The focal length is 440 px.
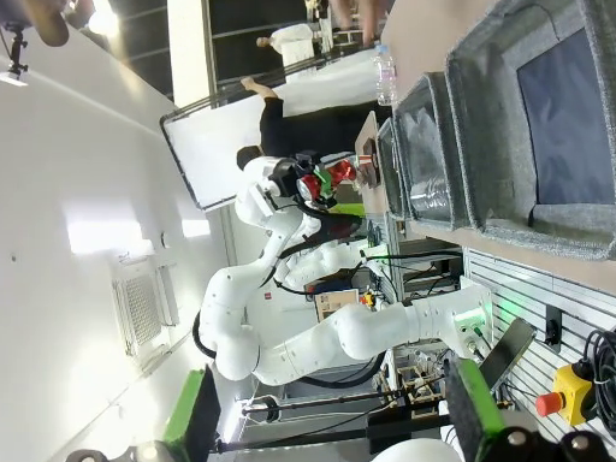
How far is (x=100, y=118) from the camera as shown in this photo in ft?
9.71

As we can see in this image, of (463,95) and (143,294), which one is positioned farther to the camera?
(143,294)

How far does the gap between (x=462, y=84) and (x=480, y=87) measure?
0.081 ft

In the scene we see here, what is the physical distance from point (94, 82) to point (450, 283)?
288.6 centimetres

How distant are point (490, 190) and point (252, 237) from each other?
5.51 metres

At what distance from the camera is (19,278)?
1.83 m

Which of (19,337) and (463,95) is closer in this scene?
(463,95)

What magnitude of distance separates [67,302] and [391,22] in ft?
7.18

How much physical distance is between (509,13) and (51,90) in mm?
2756

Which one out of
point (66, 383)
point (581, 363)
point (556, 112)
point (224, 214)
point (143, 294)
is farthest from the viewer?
point (224, 214)

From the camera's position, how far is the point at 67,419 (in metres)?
1.92

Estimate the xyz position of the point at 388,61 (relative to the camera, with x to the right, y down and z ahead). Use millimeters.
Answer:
(222, -480, 1158)

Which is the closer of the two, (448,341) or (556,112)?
(556,112)

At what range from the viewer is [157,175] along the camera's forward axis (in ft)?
13.03

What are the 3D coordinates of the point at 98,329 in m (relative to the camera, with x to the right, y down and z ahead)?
(-1.330, 0.600, 2.488)

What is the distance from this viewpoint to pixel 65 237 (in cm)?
232.6

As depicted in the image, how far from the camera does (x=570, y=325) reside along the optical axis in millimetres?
641

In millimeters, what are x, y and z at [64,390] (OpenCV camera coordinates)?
(-1317, 831, 1976)

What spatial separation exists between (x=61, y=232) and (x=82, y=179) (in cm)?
47.8

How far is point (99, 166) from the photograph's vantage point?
288.5 centimetres

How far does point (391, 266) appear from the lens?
8.087 feet

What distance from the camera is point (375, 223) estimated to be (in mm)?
2910

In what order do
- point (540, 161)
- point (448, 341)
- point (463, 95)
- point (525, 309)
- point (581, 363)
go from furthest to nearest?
point (448, 341) → point (525, 309) → point (581, 363) → point (463, 95) → point (540, 161)
